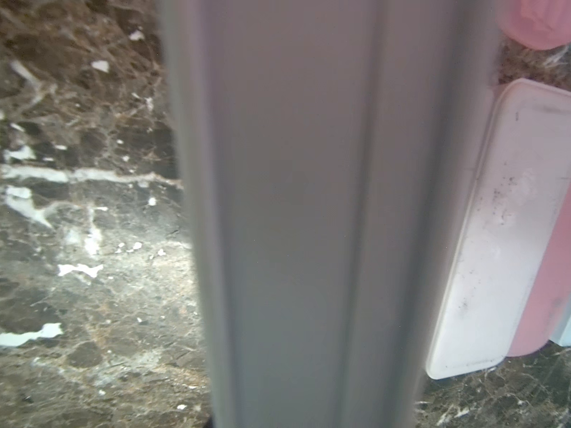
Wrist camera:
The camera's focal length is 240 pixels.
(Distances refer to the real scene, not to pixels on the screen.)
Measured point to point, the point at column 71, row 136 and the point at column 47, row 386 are 13.5 centimetres apart.
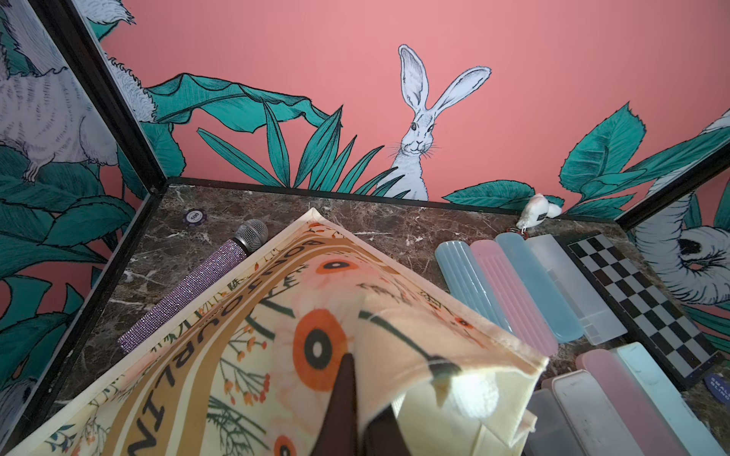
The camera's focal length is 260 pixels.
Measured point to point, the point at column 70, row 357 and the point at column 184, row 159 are 34.4 centimetres apart.
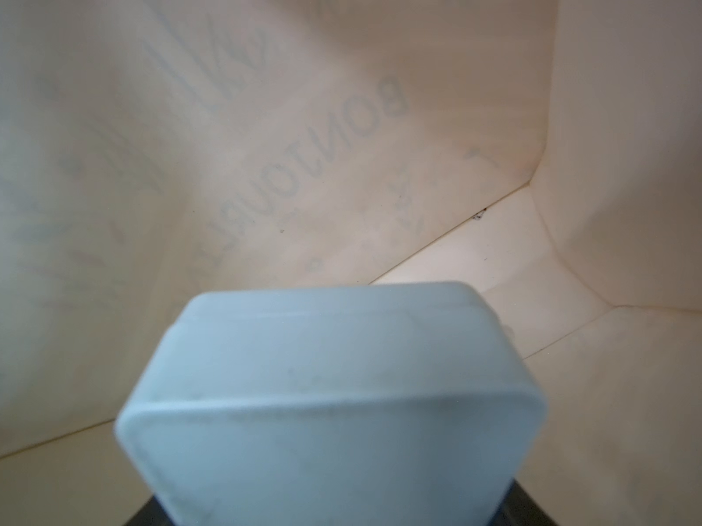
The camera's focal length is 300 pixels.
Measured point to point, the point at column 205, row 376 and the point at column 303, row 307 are 2.2 centimetres apart.
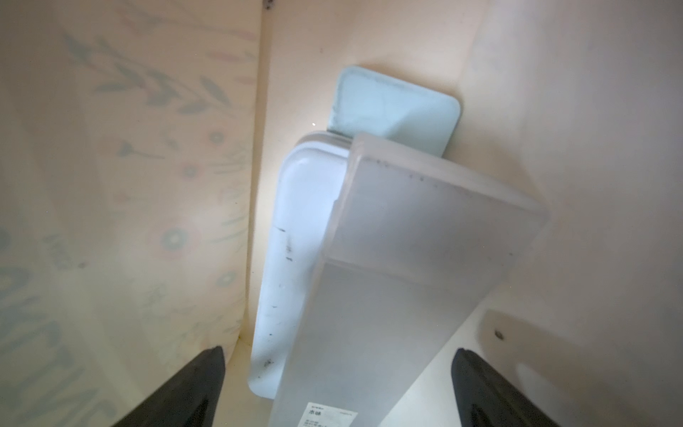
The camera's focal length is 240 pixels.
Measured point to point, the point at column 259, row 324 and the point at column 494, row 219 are 13.2 centimetres apart.
